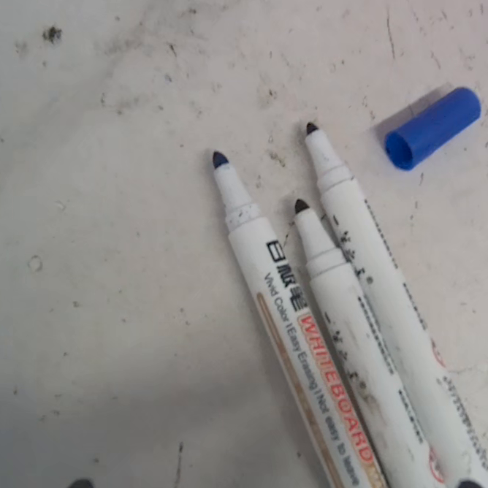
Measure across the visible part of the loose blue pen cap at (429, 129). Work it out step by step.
Actual size ≈ 3.6 cm
Opposite edges: (389, 159), (477, 95)
Apparent size = sqrt((477 - 389)^2 + (159 - 95)^2) = 109 px
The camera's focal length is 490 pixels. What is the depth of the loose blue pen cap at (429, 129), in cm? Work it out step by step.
Distance from the camera = focal length * actual size / apparent size = 490 * 3.6 / 109 = 16.2 cm
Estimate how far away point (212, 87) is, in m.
0.17
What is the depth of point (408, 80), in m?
0.18
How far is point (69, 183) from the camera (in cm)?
15.0
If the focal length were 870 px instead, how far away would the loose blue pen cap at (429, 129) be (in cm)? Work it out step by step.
Distance from the camera = focal length * actual size / apparent size = 870 * 3.6 / 109 = 28.7 cm
